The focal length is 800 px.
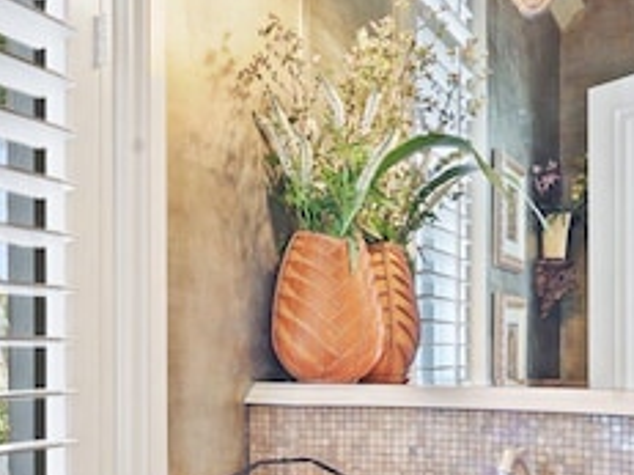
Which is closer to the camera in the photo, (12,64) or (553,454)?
(12,64)

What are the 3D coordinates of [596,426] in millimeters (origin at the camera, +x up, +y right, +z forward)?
(-310, 445, 1310)

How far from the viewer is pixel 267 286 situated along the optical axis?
164cm

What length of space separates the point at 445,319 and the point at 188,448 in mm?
581

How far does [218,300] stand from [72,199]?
389 mm

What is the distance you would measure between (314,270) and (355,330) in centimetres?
14

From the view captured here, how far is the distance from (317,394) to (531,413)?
1.26 feet

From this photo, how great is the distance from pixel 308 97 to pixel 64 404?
0.82m

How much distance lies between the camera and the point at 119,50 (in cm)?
130

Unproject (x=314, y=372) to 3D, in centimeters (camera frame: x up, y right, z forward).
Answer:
(-26, -1, 153)

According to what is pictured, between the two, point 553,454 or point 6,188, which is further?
point 553,454

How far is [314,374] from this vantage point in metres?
1.54

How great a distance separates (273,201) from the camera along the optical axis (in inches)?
66.2

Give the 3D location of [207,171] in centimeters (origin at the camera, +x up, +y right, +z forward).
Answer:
(11, -20, 149)

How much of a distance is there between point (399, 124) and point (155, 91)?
0.51m

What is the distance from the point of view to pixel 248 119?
63.9 inches

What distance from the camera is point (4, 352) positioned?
1.12 m

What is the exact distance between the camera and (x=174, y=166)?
4.63 ft

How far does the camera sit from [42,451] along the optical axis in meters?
1.14

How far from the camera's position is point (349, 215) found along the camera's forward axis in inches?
63.2
